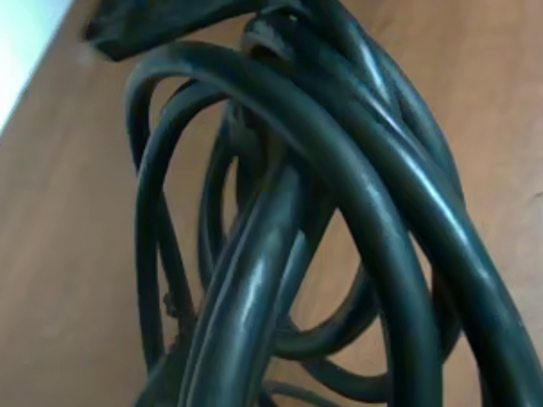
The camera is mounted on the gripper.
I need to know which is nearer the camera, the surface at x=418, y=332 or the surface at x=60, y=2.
surface at x=418, y=332
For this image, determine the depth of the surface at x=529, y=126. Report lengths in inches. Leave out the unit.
17.1
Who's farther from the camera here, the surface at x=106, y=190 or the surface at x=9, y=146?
surface at x=9, y=146
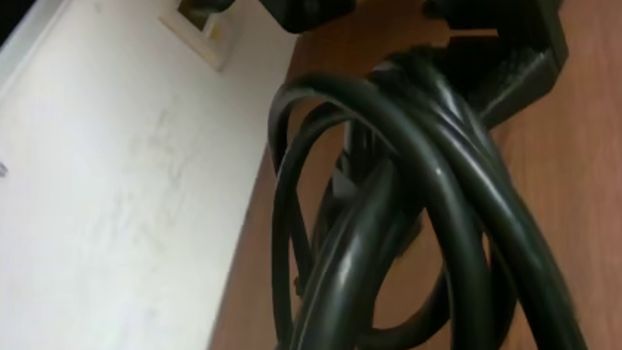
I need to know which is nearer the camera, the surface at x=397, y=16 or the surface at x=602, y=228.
surface at x=602, y=228
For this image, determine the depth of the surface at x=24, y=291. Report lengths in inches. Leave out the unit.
19.7
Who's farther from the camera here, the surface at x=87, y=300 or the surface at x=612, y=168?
surface at x=87, y=300
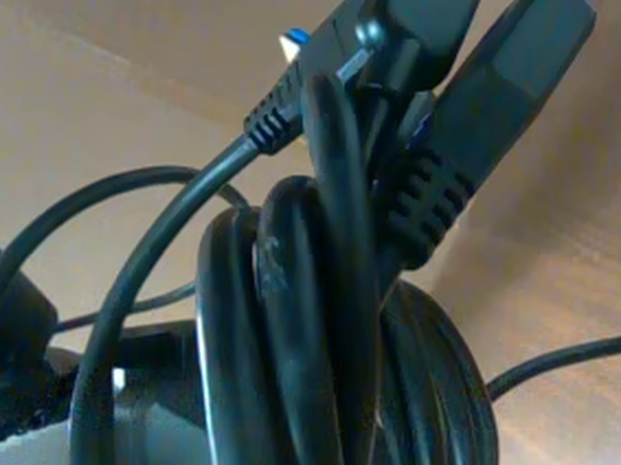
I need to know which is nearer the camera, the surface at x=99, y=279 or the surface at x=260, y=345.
surface at x=260, y=345
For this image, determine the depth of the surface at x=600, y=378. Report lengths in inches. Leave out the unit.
23.0
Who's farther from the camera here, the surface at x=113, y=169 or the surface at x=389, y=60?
surface at x=113, y=169
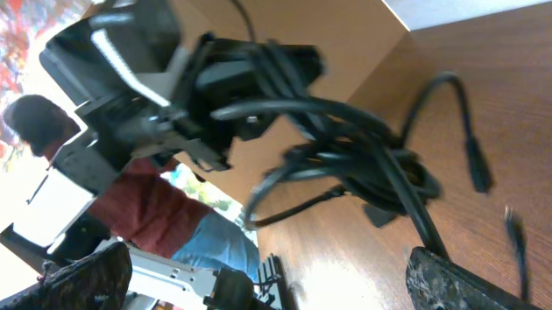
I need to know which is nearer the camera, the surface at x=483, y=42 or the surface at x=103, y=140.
surface at x=103, y=140
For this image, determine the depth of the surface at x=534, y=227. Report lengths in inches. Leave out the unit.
12.6
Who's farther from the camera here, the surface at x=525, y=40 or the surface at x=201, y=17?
surface at x=201, y=17
